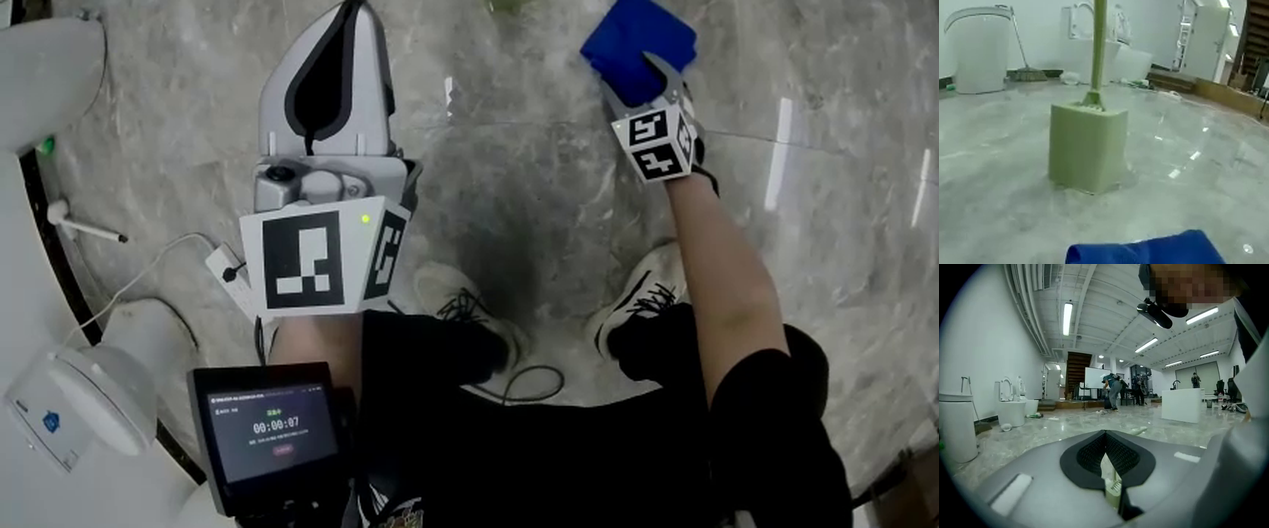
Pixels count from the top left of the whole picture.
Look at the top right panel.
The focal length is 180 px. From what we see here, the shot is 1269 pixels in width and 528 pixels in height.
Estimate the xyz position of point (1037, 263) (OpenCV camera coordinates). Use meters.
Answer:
(-0.062, 0.114, 0.132)

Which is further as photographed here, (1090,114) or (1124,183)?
(1124,183)

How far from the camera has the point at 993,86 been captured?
1038 mm

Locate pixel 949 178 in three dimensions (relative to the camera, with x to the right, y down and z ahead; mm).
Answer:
(-246, 56, 239)

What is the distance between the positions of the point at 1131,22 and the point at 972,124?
3.043 meters

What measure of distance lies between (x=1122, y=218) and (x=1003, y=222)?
140 millimetres

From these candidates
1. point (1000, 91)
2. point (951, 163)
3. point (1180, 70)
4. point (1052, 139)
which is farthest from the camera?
point (1180, 70)

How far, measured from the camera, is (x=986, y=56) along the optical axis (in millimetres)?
935

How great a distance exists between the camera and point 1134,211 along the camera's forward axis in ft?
0.707

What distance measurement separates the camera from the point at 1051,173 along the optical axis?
262 millimetres

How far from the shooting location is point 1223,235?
187 millimetres

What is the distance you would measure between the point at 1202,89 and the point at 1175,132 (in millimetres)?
2716

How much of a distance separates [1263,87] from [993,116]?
412.4cm

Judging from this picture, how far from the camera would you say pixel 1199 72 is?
4474 millimetres

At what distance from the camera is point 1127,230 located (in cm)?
18.4

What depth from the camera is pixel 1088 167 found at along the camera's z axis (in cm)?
23.4

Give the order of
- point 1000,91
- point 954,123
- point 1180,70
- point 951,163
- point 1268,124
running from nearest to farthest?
1. point 951,163
2. point 954,123
3. point 1000,91
4. point 1268,124
5. point 1180,70

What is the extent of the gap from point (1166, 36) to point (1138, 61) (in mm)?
2145

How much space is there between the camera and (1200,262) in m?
0.136

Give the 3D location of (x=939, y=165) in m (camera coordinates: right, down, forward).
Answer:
(-0.299, 0.038, 0.272)

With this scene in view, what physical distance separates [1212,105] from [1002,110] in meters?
2.021

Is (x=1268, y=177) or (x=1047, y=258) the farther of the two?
(x=1268, y=177)
